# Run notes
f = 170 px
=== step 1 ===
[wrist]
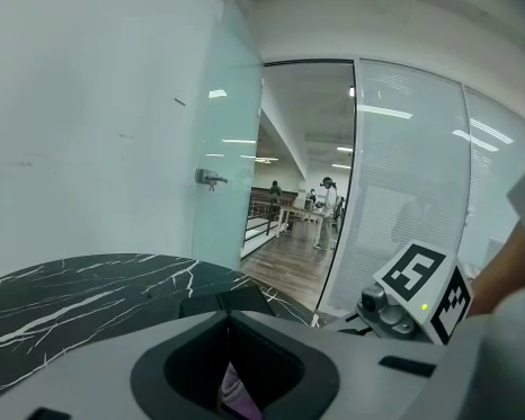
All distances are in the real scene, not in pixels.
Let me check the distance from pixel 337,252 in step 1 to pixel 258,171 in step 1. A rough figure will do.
In the real scene, pixel 337,252 in step 1 and pixel 258,171 in step 1 are separated by 3.1 m, point to point.
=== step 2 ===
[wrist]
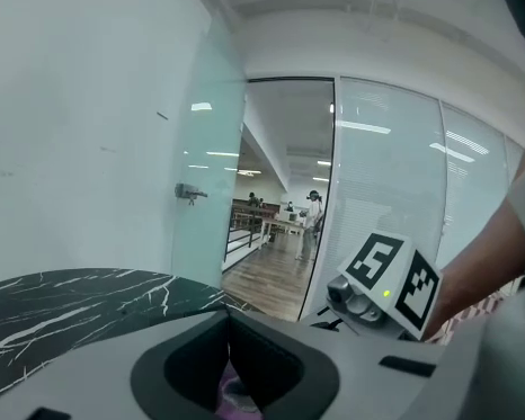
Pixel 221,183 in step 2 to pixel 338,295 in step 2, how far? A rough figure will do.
The vector from pixel 221,183 in step 2 to pixel 338,295 in step 2 has a length of 1.4 m.
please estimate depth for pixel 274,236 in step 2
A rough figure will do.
Pixel 274,236 in step 2 lies at roughly 4.0 m from the camera.
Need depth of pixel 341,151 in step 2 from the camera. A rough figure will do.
Along the camera's viewing axis, pixel 341,151 in step 2 is 1.5 m out.
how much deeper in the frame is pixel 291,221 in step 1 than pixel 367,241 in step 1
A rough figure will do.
Pixel 291,221 in step 1 is farther from the camera than pixel 367,241 in step 1 by 3.0 m.
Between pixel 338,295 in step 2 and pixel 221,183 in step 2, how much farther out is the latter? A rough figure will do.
From the viewpoint, pixel 221,183 in step 2 is farther than pixel 338,295 in step 2 by approximately 1.3 m.
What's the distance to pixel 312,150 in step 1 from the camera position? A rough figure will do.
The distance between the camera and pixel 312,150 in step 1 comes out to 4.1 m.
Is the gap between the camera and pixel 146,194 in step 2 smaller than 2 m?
yes
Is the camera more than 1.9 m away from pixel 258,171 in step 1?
yes
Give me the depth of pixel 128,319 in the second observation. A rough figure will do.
Pixel 128,319 in the second observation has a depth from the camera of 0.2 m.
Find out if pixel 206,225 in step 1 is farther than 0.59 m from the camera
yes
